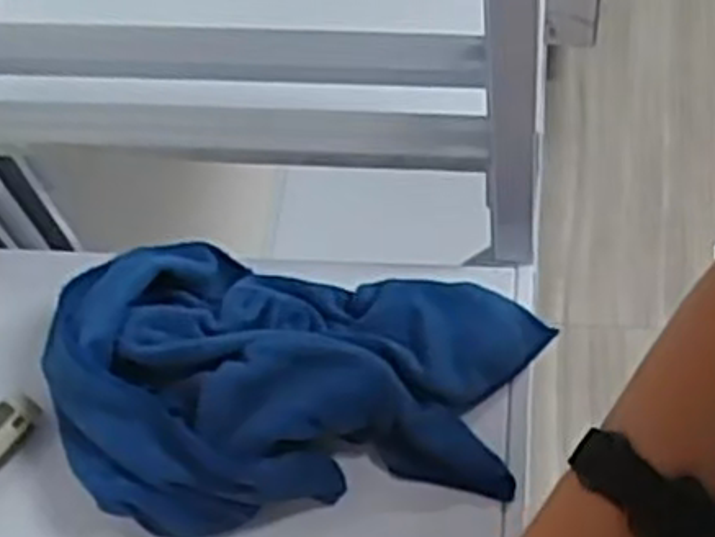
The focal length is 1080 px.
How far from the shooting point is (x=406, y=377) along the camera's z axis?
0.597 m

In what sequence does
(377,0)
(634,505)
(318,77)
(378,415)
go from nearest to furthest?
(634,505)
(378,415)
(318,77)
(377,0)

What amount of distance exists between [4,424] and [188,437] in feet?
0.424

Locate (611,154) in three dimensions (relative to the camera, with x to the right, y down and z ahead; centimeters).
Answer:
(44.7, -20.0, 188.0)

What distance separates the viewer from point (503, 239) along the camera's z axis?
683 mm

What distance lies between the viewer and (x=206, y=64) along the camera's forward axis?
0.653 metres

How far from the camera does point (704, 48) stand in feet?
6.374

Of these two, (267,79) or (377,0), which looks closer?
(267,79)

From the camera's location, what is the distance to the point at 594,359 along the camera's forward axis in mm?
1629

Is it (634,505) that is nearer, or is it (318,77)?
(634,505)

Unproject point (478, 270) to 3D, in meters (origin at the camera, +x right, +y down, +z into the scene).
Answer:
(0.076, 0.002, 0.671)

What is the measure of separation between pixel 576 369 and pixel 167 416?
113.3 cm

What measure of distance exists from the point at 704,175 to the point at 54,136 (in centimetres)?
146.5

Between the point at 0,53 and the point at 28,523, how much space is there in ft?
0.911

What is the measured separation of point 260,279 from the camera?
63.9cm

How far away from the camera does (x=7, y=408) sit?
0.636 m

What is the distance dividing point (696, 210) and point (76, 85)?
1393 millimetres

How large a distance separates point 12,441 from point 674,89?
1.558 meters

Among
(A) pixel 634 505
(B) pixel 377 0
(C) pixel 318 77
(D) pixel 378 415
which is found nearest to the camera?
(A) pixel 634 505

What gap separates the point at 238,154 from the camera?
63.3 cm

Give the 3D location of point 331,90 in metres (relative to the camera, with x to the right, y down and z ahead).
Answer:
(-0.014, -0.105, 0.654)

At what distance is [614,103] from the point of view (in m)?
1.899
